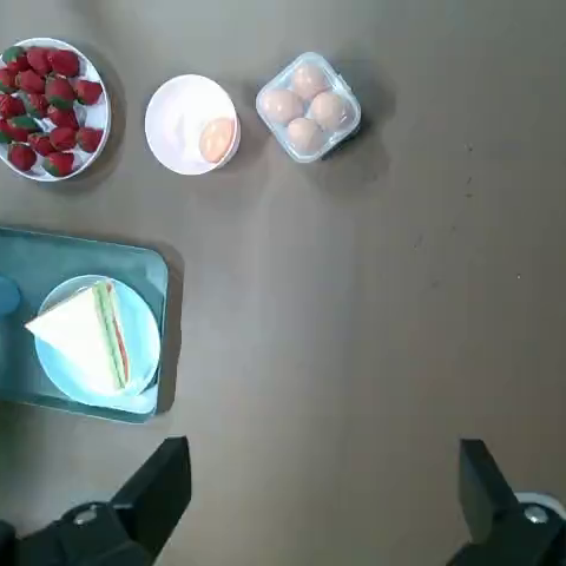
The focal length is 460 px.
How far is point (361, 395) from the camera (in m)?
0.611
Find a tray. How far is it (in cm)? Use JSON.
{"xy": [38, 260], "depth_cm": 63.9}
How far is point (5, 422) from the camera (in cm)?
67.9
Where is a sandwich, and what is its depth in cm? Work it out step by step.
Pixel: (83, 327)
Endpoints: (66, 300), (119, 391)
Size in pixels = √((119 − 66)² + (391 − 300)²) = 105 px
True size ≈ 13.4 cm
Depth = focal length × true size / size in pixels = 460 × 13.4 / 105 = 58.7 cm
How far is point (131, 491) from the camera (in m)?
0.109
